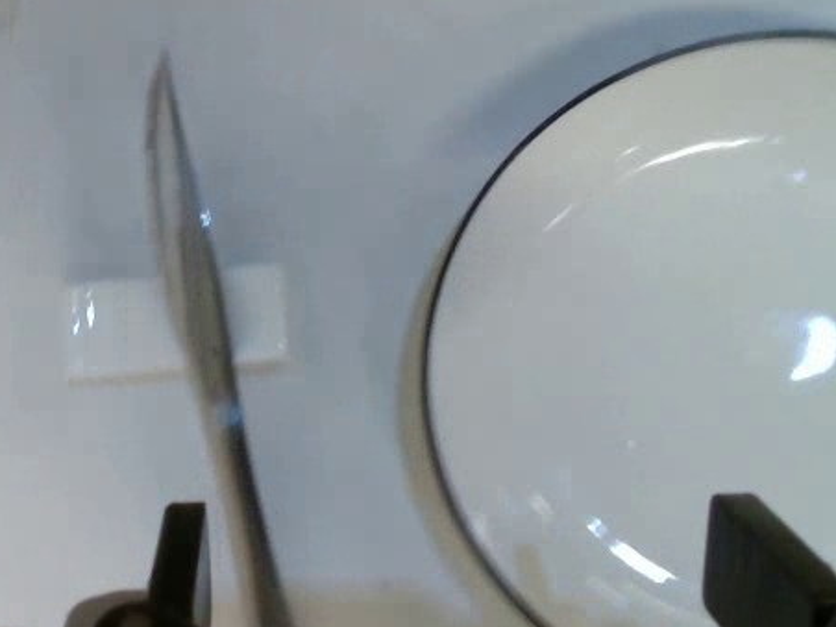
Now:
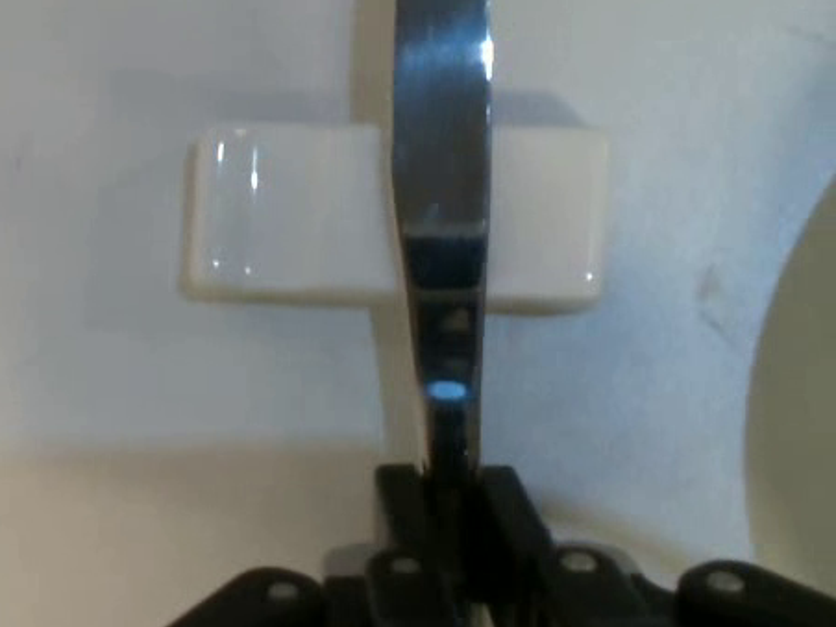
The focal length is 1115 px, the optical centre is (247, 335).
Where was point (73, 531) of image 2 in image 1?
[23, 536]
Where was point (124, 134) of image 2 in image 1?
[29, 296]
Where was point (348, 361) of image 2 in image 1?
[170, 413]
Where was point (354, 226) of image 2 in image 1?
[154, 334]
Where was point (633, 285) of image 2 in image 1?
[325, 347]
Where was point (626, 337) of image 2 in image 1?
[325, 378]
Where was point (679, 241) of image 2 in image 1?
[348, 317]
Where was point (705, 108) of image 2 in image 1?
[353, 238]
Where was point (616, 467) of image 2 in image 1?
[328, 455]
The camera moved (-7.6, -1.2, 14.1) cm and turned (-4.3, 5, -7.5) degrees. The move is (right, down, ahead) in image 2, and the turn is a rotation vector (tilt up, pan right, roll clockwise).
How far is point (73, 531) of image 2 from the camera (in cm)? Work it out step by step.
Same point in image 1: (23, 536)
Lens distortion: small
With the camera's turn undone = (23, 536) rotated by (4.3, -5, 7.5) degrees = (-97, 417)
Parallax in x = -97 - 73 = -170 px
Pixels from centre = -97 - 247 = -344 px
Depth = (focal length * move right - pixels from centre * move ahead) / parallax = (1115 * (-7.6) - (-344) * 14.1) / (-170) = (-8474 - (-4850.4)) / (-170) = -3623.6 / (-170) = 21.3 cm
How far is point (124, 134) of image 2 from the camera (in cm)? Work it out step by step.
Same point in image 1: (29, 296)
Lens distortion: small
With the camera's turn undone = (29, 296) rotated by (4.3, -5, 7.5) degrees = (-63, 175)
Parallax in x = -63 - 124 = -187 px
Pixels from centre = -63 - 247 = -310 px
Depth = (focal length * move right - pixels from centre * move ahead) / parallax = (1115 * (-7.6) - (-310) * 14.1) / (-187) = (-8474 - (-4371)) / (-187) = -4103 / (-187) = 21.9 cm
